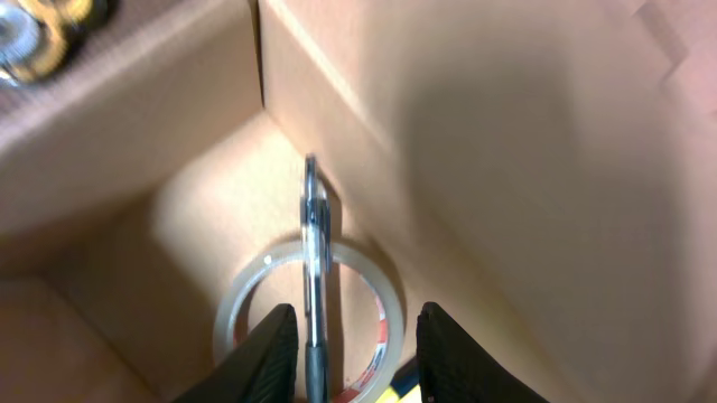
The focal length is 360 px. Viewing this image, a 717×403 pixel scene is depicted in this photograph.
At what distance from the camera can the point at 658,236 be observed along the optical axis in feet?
0.434

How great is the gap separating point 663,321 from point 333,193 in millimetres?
148

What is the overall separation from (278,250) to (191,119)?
0.077 metres

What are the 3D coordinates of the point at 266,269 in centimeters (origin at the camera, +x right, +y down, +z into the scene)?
(-4.5, 3.5, 18.6)

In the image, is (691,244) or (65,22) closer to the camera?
(691,244)

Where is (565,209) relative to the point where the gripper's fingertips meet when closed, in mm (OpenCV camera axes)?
(72, -31, 29)

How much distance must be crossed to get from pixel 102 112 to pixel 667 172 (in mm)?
196

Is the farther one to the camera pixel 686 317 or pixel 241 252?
pixel 241 252

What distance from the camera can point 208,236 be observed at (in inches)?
7.30

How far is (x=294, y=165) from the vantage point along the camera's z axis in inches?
7.79

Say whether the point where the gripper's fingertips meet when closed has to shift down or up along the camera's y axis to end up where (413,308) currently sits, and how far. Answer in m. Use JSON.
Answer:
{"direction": "down", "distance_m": 0.025}

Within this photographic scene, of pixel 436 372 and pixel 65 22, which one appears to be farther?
pixel 65 22

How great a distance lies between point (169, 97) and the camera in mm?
123

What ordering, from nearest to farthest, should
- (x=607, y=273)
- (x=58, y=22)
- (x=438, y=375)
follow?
(x=438, y=375)
(x=607, y=273)
(x=58, y=22)

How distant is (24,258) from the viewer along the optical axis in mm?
137

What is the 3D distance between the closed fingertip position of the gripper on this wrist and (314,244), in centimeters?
8.9

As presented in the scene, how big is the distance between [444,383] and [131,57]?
111 millimetres

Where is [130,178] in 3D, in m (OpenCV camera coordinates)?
(-0.093, -0.009, 0.150)

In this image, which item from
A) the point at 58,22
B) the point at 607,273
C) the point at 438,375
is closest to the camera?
the point at 438,375

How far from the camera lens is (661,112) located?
5.56 inches

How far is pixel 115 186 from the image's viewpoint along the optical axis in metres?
0.145

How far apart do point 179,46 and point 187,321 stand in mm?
134

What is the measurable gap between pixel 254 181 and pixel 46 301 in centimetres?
10.4

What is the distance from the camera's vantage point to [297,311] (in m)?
0.192

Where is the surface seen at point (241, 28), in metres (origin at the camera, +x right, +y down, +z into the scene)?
(-0.039, -0.059, 0.124)

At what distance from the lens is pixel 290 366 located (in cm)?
8.7

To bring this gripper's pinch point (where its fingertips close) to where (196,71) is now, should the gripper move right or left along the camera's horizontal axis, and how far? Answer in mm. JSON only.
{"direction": "left", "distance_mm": 54}
